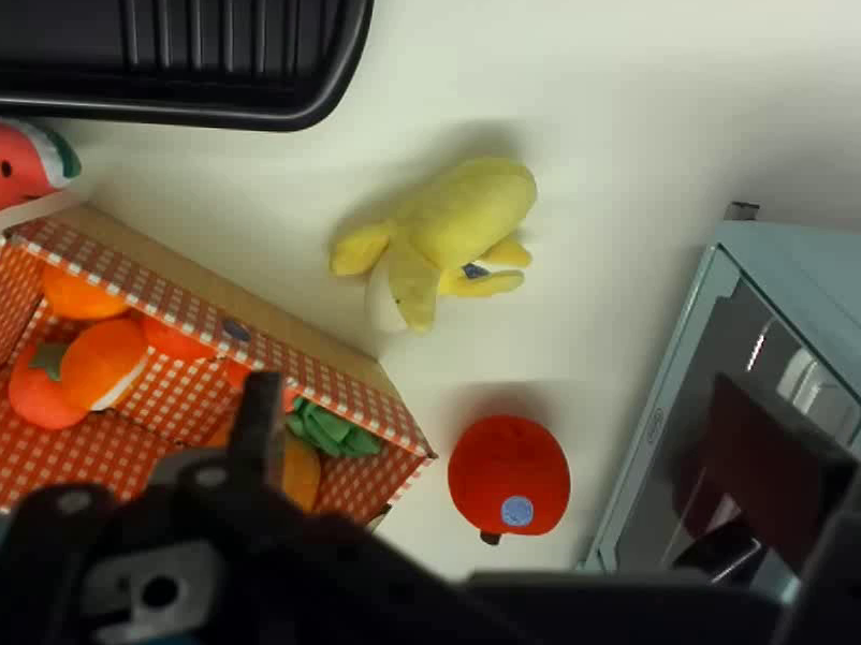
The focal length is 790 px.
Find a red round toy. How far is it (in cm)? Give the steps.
Pixel: (510, 475)
Opposite edges: (497, 415), (518, 534)
Apparent size = sqrt((518 - 497)**2 + (534 - 415)**2) = 121 px
Real size ~ 7.8 cm
Distance from the camera = focal length * real size / apparent size = 790 * 7.8 / 121 = 50.9 cm
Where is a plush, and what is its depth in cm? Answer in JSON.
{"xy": [301, 472], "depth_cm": 50.4}
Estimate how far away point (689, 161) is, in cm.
46.1
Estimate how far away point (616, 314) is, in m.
0.515
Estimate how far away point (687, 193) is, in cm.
47.1
